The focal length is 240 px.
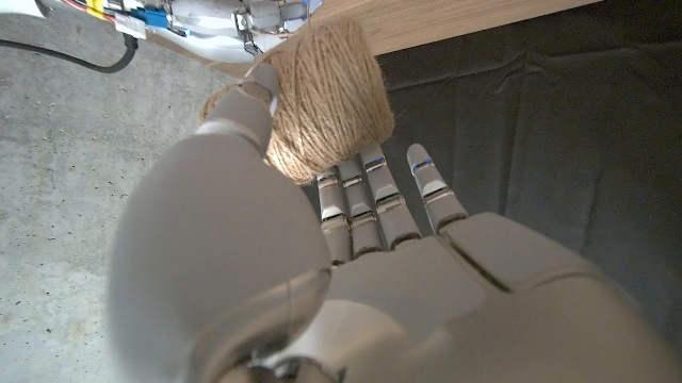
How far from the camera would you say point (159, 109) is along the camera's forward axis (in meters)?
0.720

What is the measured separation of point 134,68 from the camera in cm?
66.6

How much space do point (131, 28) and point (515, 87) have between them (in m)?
0.545

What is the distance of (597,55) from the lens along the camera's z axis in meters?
0.362

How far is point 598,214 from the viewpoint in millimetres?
350

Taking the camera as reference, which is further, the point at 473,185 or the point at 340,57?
the point at 473,185

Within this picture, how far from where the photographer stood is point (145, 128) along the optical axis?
27.45 inches

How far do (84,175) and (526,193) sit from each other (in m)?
0.990

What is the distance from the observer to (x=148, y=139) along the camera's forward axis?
0.705 meters

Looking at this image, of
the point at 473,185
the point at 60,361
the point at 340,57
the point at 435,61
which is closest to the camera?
the point at 340,57

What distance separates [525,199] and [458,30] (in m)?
0.324

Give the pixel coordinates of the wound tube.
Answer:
(324, 96)

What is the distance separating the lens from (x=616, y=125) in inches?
13.53

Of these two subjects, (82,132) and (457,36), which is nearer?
(457,36)

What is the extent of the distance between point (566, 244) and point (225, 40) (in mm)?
541

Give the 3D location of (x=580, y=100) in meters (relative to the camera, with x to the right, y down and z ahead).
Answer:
(0.380, -0.139, 0.368)

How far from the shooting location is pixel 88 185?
0.614 meters

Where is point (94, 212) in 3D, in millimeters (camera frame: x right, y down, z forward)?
(-636, 35, 625)
